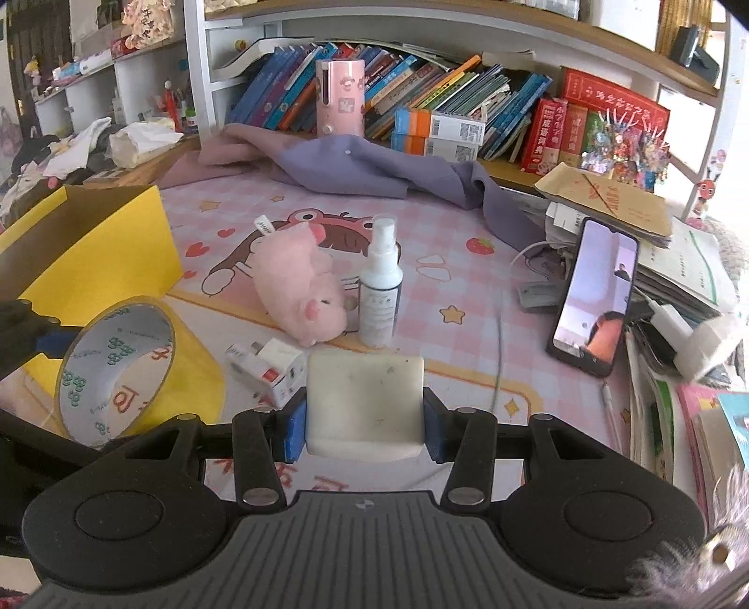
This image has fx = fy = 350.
Query: I need the width of the pink plush toy. Answer in mm. Reply in plain English.
Result: Somewhere near 66 millimeters.
Query: Before I go further, how long is the pink plush toy (mm)? Reply in plain English.
Result: I'd say 101 millimeters.
Query: The pink plush toy or the purple cloth: which one is nearer the camera? Reply in plain English.
Result: The closer one is the pink plush toy.
